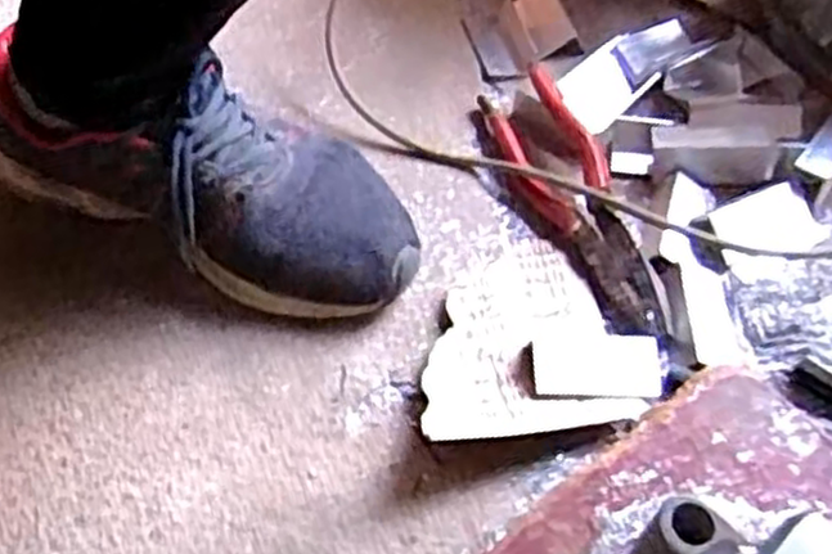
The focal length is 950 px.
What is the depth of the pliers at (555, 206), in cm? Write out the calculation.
Opposite edges: (488, 98), (648, 335)
Actual size across the line of sight ≈ 16.8 cm
Apparent size = √((648 − 488)² + (335 − 98)²) = 286 px
Depth = focal length × actual size ÷ apparent size = 950 × 16.8 ÷ 286 = 55.8 cm
